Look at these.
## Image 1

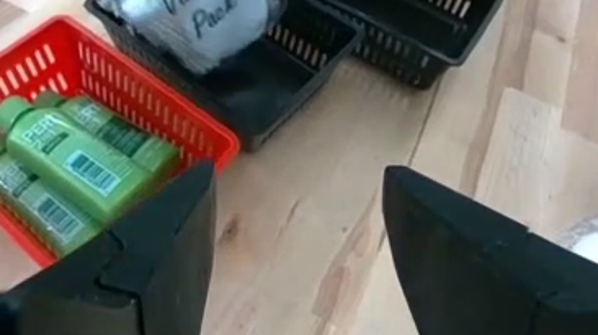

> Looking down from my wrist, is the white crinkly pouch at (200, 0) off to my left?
Yep.
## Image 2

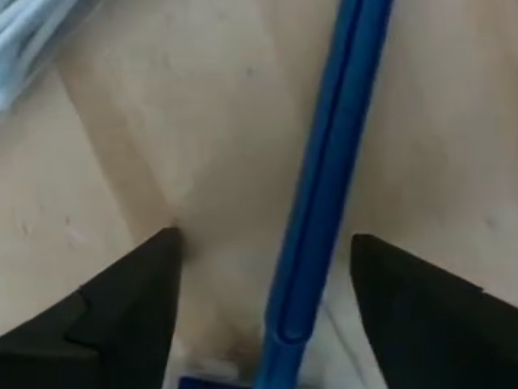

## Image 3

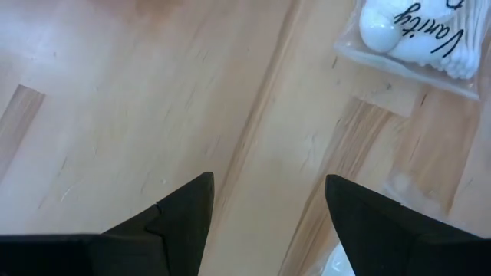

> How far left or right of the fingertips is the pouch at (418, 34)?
9.3 cm to the right.
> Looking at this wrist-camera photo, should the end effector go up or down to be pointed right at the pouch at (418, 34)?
Up.
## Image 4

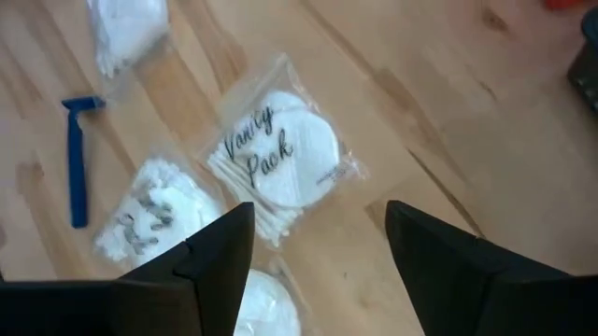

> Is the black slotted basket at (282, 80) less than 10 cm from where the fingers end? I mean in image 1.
Nope.
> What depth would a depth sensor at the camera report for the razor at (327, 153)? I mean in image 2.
9.7 cm.
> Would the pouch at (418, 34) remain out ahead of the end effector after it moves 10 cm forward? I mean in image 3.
Nope.
